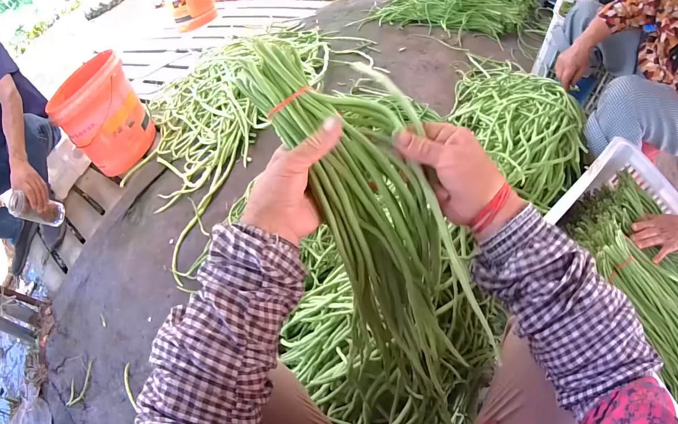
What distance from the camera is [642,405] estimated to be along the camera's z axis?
0.151 m

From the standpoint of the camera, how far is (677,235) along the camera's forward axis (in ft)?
1.507

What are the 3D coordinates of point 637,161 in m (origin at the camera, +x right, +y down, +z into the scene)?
(0.637, -0.136, 0.545)

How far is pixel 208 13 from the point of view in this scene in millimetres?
1663

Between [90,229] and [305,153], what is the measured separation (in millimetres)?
1088

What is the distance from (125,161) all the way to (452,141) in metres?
1.152

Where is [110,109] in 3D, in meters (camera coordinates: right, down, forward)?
(-0.722, -0.342, 0.887)

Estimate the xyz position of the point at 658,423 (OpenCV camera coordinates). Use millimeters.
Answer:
(225, 144, 130)

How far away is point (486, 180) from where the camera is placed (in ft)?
0.895

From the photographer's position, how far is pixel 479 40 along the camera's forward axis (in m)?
1.242

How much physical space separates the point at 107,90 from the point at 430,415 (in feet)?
3.845

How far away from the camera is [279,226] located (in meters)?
0.290

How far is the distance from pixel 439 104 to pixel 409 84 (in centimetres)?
11.8

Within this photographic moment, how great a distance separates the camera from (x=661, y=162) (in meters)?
0.947

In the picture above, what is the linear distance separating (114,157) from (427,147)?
1.124m

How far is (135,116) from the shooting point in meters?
1.013

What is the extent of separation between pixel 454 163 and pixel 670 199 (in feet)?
2.146

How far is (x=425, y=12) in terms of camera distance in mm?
1276
